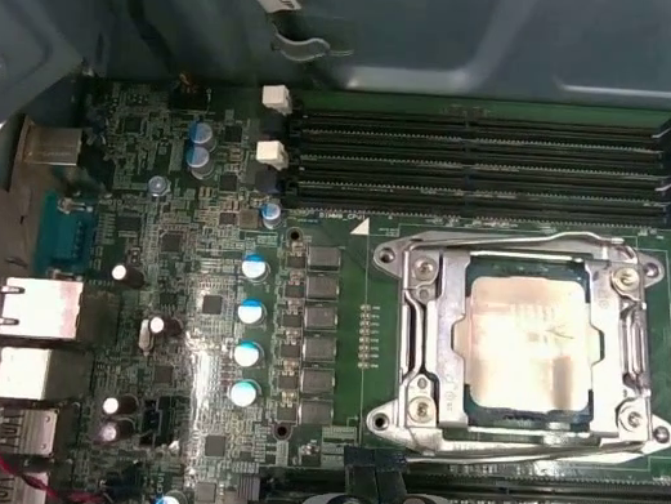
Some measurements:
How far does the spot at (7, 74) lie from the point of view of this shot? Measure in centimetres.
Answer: 12.6 cm
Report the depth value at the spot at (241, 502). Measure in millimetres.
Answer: 156 mm
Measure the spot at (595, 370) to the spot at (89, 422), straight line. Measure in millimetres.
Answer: 169 mm
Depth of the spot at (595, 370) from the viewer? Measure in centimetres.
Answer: 16.5 cm
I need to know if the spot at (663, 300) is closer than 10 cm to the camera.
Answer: No
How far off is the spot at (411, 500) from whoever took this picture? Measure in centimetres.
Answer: 11.4 cm
